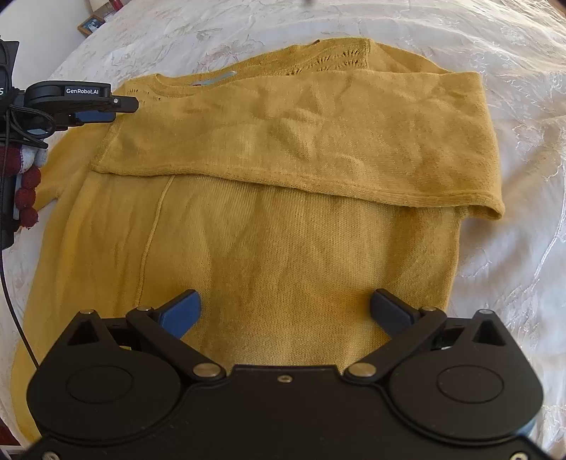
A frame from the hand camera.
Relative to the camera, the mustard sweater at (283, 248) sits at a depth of six inches.
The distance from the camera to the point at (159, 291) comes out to six inches.
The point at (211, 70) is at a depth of nine inches.
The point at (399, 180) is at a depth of six inches.
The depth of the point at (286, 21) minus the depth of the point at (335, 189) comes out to four inches.
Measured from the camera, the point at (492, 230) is five inches away.
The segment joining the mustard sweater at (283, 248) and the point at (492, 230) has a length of five inches.
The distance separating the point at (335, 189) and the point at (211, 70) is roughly eight inches.
